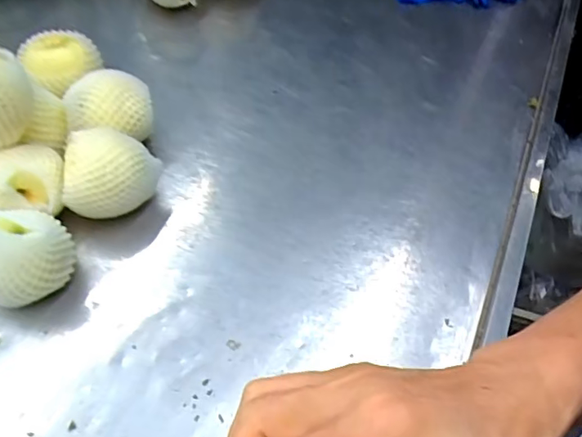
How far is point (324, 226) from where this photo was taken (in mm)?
579

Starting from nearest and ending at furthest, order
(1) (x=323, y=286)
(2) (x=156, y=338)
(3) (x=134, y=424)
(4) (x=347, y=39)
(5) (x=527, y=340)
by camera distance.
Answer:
(5) (x=527, y=340) → (3) (x=134, y=424) → (2) (x=156, y=338) → (1) (x=323, y=286) → (4) (x=347, y=39)

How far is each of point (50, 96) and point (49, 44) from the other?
0.085 metres

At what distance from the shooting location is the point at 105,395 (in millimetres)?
443

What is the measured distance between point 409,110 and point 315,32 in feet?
0.758

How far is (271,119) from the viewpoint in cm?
70.0

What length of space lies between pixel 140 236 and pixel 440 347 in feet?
1.089

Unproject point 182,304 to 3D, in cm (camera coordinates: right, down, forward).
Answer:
(-10.7, 8.5, 50.6)

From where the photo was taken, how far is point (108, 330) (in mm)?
483

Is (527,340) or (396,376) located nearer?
(396,376)

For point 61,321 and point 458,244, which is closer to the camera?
point 61,321

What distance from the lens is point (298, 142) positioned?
0.669m

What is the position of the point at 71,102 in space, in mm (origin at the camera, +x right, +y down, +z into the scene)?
(-244, -129, 569)

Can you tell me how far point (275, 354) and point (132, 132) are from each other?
0.999 ft

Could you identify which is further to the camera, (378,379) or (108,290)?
(108,290)

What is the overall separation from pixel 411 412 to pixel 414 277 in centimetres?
36.8

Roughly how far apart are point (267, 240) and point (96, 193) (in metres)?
0.184

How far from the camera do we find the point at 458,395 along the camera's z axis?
0.653 ft

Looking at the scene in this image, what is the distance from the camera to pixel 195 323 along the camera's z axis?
49.3 cm

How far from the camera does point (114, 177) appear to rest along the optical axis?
51.4 cm

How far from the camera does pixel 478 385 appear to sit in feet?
0.682

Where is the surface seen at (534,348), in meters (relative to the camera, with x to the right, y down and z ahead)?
(0.111, 0.059, 0.234)

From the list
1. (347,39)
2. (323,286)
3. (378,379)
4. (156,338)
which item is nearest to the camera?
(378,379)
